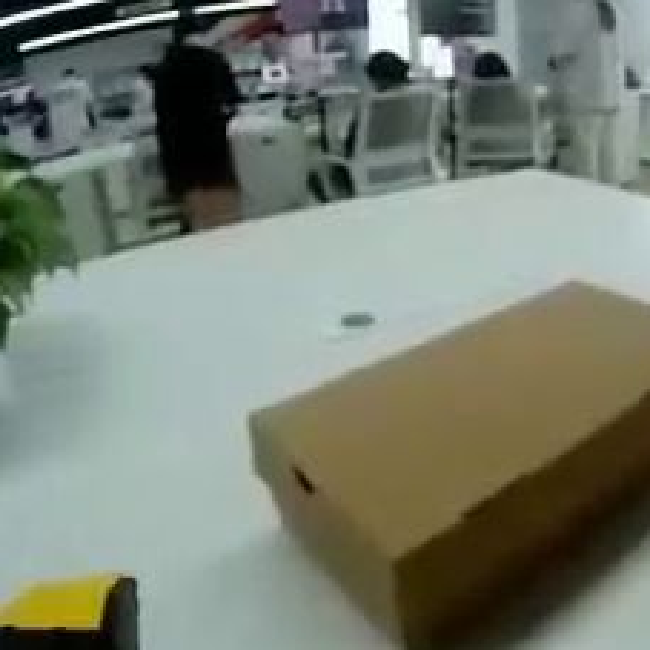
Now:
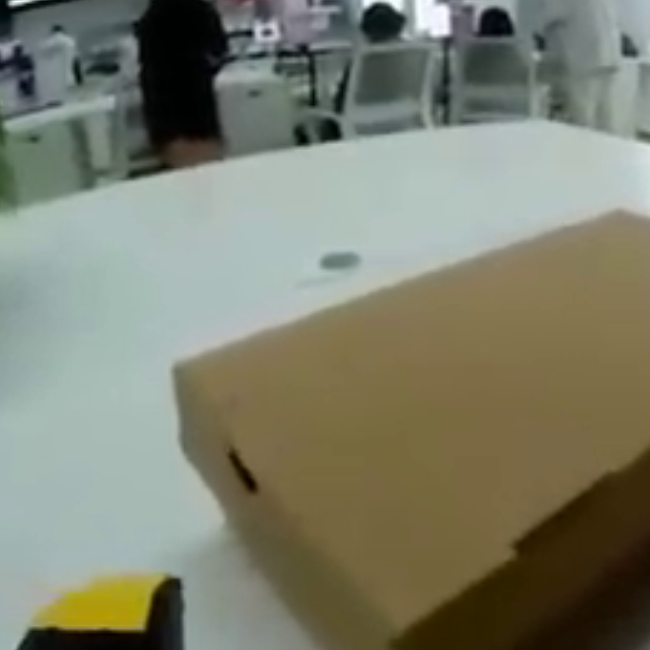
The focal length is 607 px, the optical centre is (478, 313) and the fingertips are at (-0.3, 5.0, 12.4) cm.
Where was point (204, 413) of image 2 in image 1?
[274, 446]
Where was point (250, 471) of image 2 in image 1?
[309, 479]
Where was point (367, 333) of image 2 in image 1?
[387, 387]
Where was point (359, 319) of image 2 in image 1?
[381, 377]
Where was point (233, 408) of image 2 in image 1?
[295, 441]
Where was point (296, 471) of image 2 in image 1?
[341, 474]
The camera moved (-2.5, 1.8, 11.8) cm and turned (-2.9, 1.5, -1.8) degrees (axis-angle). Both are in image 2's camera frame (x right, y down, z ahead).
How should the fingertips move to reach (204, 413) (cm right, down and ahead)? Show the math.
Same point in image 1: (274, 446)
Lens distortion: too large to triangulate
Estimated depth ~ 20.4 cm
Right of the camera ~ -10.0 cm
Down from the camera ~ 3.7 cm
Offset = (right, down, depth) - fingertips = (-10.0, 3.7, 20.4) - (-0.3, 5.0, 12.4) = (-9.7, -1.3, 8.0) cm
Would the fingertips close on that exact spot? no
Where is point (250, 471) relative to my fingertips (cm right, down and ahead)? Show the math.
Same point in image 1: (309, 479)
Lens distortion: large, but it has little effect on this depth
Corrected for the turn = (309, 479) rotated by (2.9, -1.5, 1.8) degrees = (289, 442)
Shift in x = 289 - 250 = 39 px
Pixels from centre = 289 - 478 = -189 px
Depth = (focal length * move right - pixels from centre * move ahead) / shift = (607 * (-2.5) - (-189) * 11.8) / 39 = (-1517.5 - (-2230.2)) / 39 = 712.7 / 39 = 18.3 cm
Right of the camera ~ -7.4 cm
Down from the camera ~ 5.1 cm
Offset = (right, down, depth) - fingertips = (-7.4, 5.1, 18.3) - (-0.3, 5.0, 12.4) = (-7.1, 0.1, 5.9) cm
Would the fingertips close on that exact spot? no
